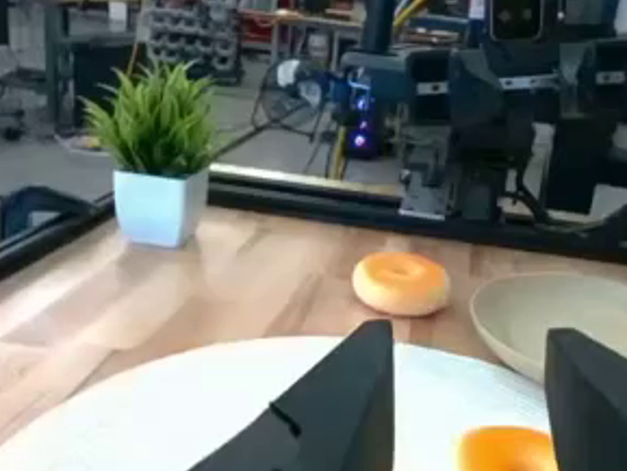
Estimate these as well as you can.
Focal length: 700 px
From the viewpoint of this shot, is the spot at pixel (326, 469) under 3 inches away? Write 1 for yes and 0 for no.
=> 1
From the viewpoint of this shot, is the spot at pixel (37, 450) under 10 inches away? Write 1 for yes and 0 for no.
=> 0
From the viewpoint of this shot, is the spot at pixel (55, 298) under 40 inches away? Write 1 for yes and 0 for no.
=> 1
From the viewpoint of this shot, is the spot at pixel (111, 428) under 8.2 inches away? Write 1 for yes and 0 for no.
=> 0
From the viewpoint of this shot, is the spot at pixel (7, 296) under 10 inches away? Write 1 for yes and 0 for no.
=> 0
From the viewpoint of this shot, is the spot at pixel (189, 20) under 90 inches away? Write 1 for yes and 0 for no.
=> 0
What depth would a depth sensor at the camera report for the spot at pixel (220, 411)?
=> 14.4 inches
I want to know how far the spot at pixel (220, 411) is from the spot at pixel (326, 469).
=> 12.2 inches
